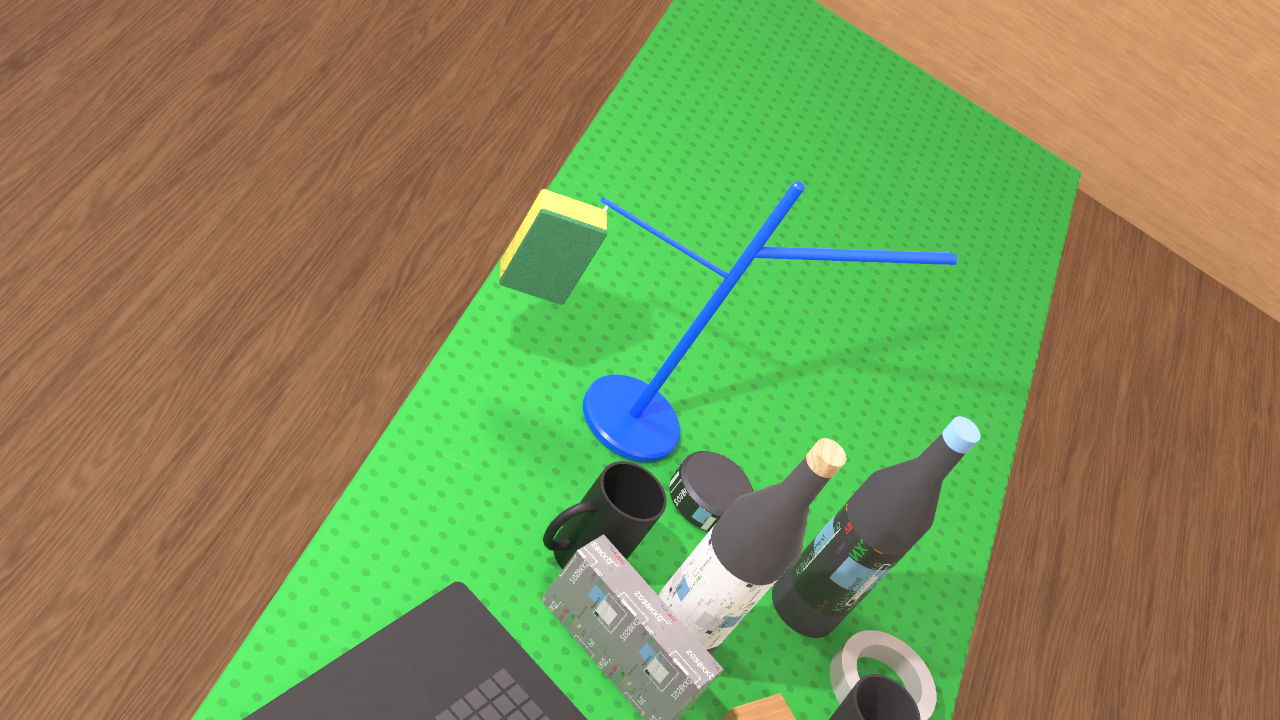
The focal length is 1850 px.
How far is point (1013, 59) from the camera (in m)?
4.457
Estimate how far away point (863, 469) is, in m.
2.081
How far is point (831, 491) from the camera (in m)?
2.032
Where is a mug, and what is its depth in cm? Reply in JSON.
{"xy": [604, 517], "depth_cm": 172.3}
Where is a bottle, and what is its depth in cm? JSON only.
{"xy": [748, 549], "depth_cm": 164.2}
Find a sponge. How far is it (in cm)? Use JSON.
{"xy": [553, 247], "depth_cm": 173.2}
